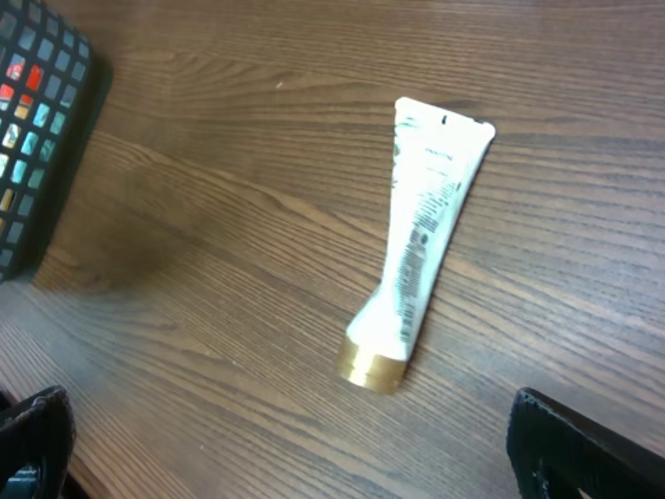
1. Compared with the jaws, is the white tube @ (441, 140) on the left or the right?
right
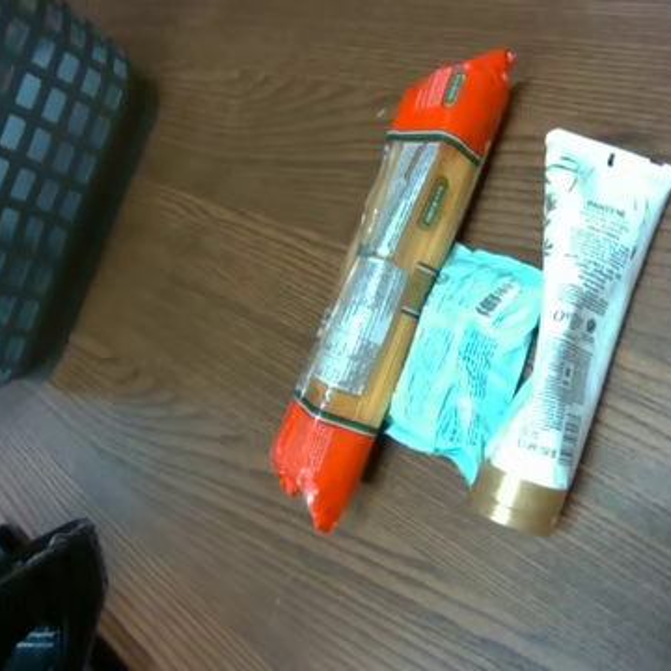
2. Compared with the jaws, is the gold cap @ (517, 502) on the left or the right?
right
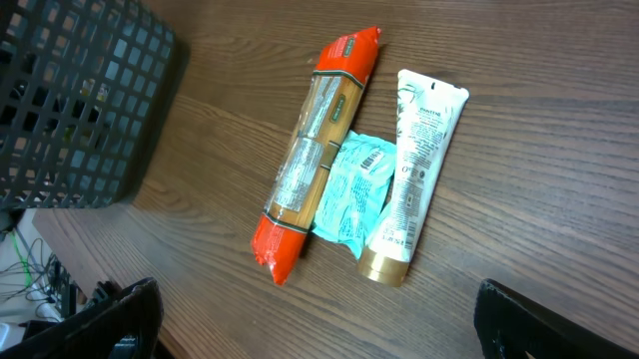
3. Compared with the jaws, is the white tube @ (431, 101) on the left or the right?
right
